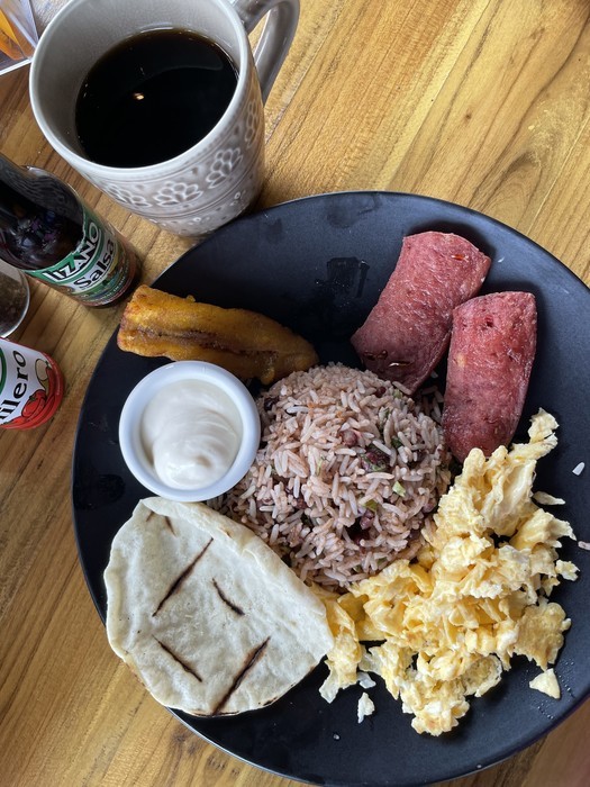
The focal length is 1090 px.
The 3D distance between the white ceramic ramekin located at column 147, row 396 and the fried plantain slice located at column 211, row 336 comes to 0.042 meters.
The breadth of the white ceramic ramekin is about 0.062 meters.
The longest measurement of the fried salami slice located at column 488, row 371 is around 0.078 meters.
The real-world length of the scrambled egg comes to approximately 0.137 meters.
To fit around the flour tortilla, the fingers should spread 0.104 meters.
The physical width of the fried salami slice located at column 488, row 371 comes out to 0.036 meters.
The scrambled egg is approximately 0.081 meters in width.
